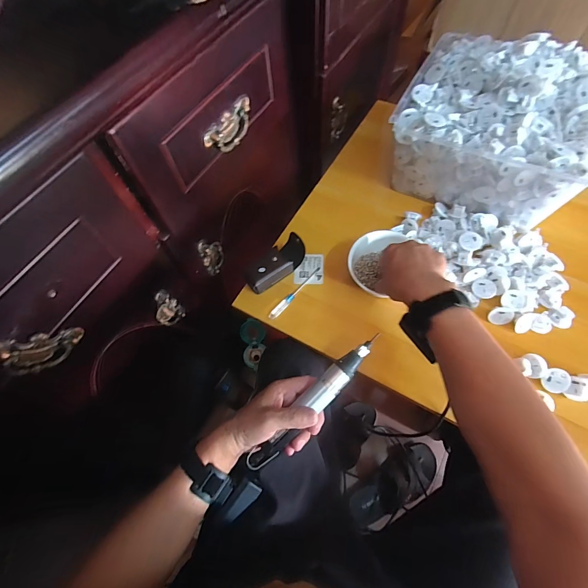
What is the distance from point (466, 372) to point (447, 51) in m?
0.57

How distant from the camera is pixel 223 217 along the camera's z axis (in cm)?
53.6

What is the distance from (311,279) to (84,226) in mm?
333

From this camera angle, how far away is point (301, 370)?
0.49 m

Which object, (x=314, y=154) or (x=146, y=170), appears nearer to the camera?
(x=146, y=170)

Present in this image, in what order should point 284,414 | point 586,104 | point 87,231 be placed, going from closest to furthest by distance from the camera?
point 87,231 → point 284,414 → point 586,104

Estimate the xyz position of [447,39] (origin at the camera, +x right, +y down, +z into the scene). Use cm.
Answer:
(27.6, -46.0, 59.4)

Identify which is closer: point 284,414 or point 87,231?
point 87,231

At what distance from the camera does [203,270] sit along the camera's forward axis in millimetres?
555

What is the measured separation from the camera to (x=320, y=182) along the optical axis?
0.65 meters

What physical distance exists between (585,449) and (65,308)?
0.67 meters

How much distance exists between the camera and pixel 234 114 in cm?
41.6

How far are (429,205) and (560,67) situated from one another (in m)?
0.26

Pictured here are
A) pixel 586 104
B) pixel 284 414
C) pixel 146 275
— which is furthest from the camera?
pixel 586 104

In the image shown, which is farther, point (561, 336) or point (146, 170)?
point (561, 336)

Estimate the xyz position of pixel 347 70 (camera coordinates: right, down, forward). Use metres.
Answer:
(0.092, -0.386, 0.569)

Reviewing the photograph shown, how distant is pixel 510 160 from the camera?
0.47 m

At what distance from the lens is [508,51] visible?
1.710 ft

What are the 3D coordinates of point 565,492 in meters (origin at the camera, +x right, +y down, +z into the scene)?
(0.195, 0.143, 0.238)

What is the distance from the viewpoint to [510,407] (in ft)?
0.93

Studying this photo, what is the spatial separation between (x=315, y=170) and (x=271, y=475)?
560 mm

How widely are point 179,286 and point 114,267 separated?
0.15 m

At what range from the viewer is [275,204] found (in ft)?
2.13
